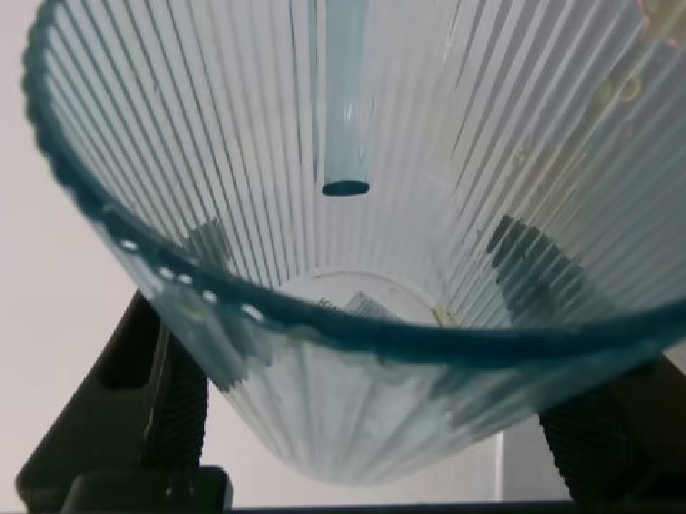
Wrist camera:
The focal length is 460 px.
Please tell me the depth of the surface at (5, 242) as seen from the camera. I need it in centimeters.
It's 38.6 centimeters away.
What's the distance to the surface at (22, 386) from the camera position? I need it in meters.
0.405 meters.
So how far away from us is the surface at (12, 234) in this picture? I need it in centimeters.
The camera is 38.6 centimeters from the surface at (12, 234).
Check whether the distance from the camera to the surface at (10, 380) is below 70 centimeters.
Yes.
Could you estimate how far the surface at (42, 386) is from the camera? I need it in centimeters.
Roughly 40.8 centimeters.
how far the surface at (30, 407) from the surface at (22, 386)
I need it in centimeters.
Roughly 2.2 centimeters in a straight line.
